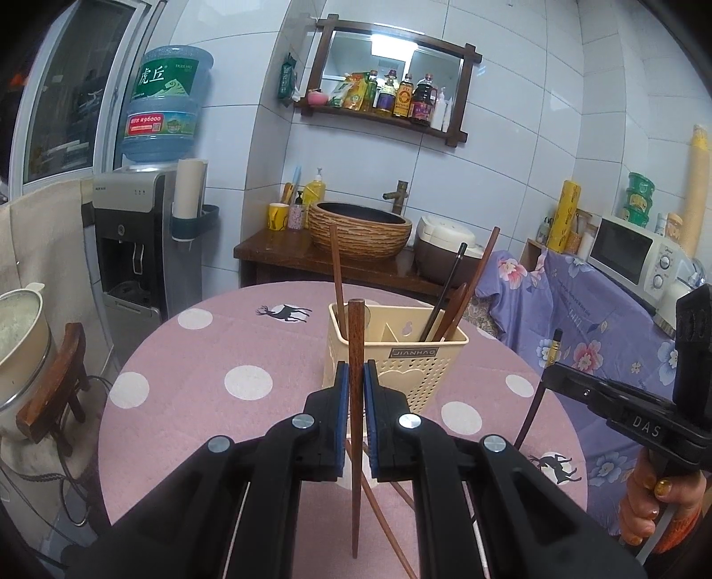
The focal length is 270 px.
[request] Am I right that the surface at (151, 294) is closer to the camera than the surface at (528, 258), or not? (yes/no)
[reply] Yes
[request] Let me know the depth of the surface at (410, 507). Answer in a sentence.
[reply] The camera sees the surface at (410, 507) at a depth of 22.9 centimetres.
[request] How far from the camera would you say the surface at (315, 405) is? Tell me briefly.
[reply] The depth of the surface at (315, 405) is 9.0 centimetres.
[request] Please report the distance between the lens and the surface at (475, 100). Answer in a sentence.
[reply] In this image, the depth of the surface at (475, 100) is roughly 94.2 centimetres.
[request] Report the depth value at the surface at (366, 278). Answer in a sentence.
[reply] From the lens, the surface at (366, 278) is about 85.3 centimetres away.
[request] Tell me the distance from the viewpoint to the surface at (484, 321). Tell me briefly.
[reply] The camera depth at the surface at (484, 321) is 88.5 centimetres.
